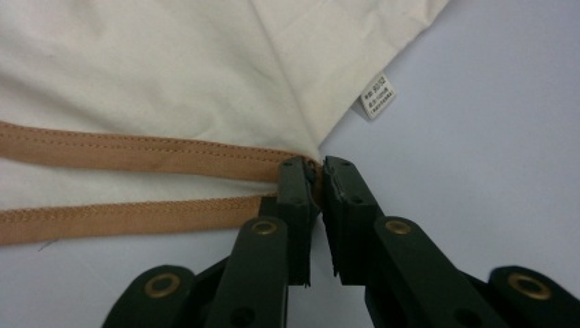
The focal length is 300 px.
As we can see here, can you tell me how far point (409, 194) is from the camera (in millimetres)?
166

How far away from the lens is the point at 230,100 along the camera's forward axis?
9.8 cm

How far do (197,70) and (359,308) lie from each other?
12.3 cm

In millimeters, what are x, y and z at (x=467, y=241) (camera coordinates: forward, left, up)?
(167, -100, -44)

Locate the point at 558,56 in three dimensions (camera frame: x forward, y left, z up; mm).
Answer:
(213, -194, 77)

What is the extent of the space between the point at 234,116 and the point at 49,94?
0.053 metres

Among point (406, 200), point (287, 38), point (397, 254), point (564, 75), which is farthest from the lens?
point (564, 75)

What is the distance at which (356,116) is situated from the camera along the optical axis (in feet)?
0.558

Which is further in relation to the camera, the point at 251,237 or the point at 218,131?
the point at 218,131

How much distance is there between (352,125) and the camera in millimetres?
169

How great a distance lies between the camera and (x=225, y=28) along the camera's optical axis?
0.103 meters

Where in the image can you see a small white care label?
(379, 96)

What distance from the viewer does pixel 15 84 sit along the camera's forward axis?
8.7cm

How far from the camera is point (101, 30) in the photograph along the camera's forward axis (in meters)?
0.093

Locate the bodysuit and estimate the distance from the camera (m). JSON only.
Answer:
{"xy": [170, 82], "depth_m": 0.095}

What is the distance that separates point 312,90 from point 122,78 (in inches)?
2.63

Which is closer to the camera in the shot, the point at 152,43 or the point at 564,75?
the point at 152,43

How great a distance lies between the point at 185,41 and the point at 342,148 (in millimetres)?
97

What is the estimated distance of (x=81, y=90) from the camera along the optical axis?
0.088 metres
